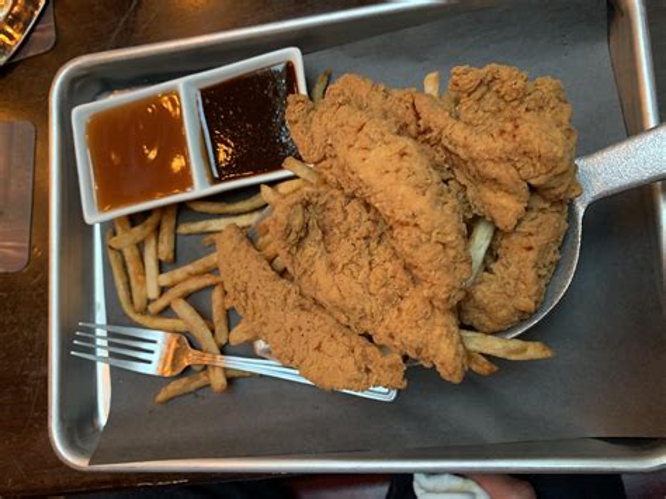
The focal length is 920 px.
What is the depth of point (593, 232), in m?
0.48
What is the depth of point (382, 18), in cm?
51.7
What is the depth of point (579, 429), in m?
0.47
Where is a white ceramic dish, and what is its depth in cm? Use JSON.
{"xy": [190, 125], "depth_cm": 51.0}
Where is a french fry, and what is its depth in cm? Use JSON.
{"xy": [128, 300], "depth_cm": 52.9}
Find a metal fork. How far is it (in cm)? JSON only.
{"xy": [180, 356], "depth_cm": 51.9}
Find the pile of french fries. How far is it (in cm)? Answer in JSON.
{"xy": [200, 273], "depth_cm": 52.1}
